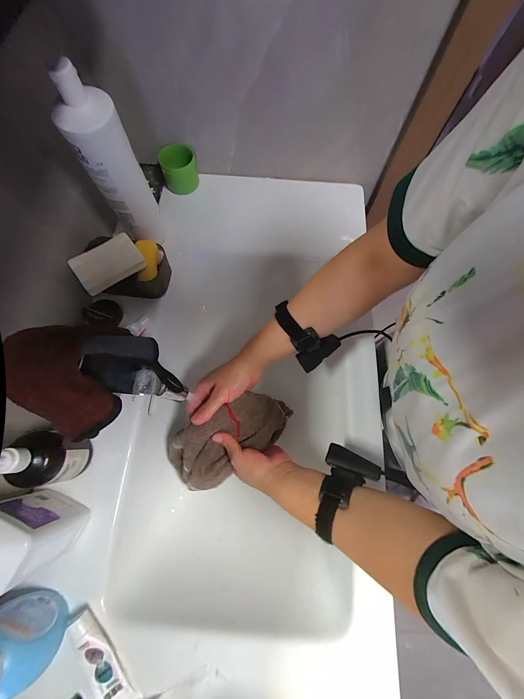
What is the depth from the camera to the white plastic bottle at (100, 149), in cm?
41.5
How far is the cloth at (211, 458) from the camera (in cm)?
44.7
